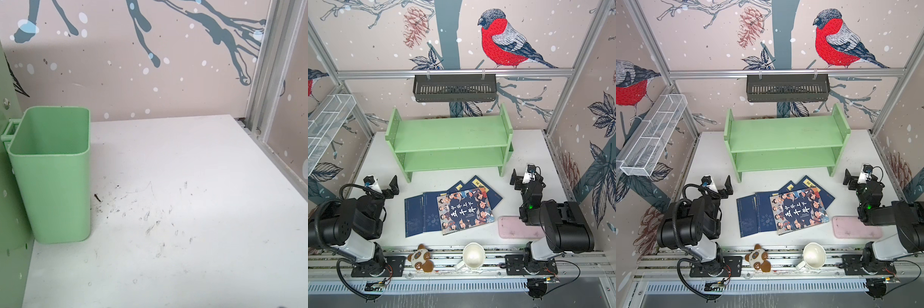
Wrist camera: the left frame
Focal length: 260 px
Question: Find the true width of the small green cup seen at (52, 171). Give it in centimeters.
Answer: 6 cm.

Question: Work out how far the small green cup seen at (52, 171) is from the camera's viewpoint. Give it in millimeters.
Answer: 199 mm.

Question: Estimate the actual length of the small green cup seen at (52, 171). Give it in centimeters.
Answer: 13 cm.

